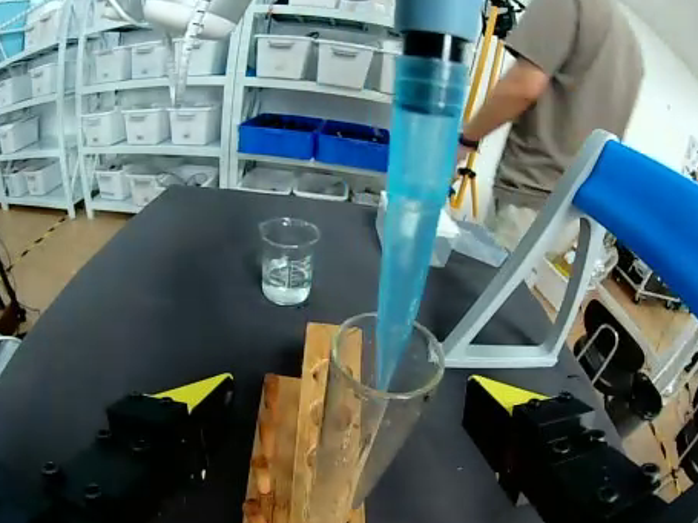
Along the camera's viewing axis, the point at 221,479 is 18.6 centimeters out.
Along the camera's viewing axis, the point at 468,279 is 47.7 centimeters out.
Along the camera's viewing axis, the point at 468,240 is 51.2 centimeters out.
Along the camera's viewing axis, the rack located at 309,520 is 11.3 centimeters out.
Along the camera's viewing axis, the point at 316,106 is 200.8 centimeters out.
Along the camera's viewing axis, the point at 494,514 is 18.1 centimeters out.
